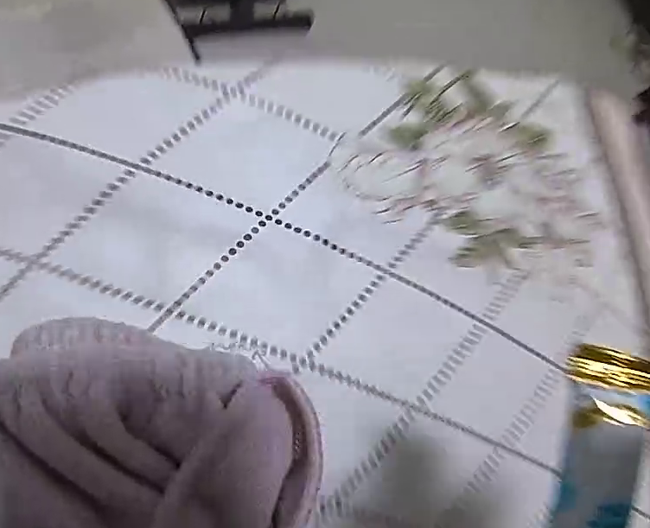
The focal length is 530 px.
**Question:** Estimate the camera's range to the bunched lilac knitted cloth at pixel (x=155, y=493). Roughly is fine.
**Answer:** 3 inches

**Question:** Checking: how far is the bunched lilac knitted cloth at pixel (x=155, y=493) from the white tablecloth at pixel (x=189, y=233)? Roughly is fine.
**Answer:** 6 inches

**Question:** Between the surface at (x=304, y=333) and the surface at (x=89, y=488), which is nearer the lens?
**Answer:** the surface at (x=89, y=488)

**Question:** Which is farther out, the white tablecloth at pixel (x=189, y=233) or the surface at (x=30, y=512)?
**Answer:** the white tablecloth at pixel (x=189, y=233)

**Question:** Compute the depth of the surface at (x=155, y=157) in camera coordinates. Roughly is fine.
**Answer:** 9 inches

**Question:** Taking depth into account, what's the distance between the surface at (x=304, y=333) and the surface at (x=30, y=512)? Roughly is fine.
**Answer:** 7 inches

**Question:** Estimate depth: the surface at (x=90, y=185). Roughly is fine.
**Answer:** 8 inches

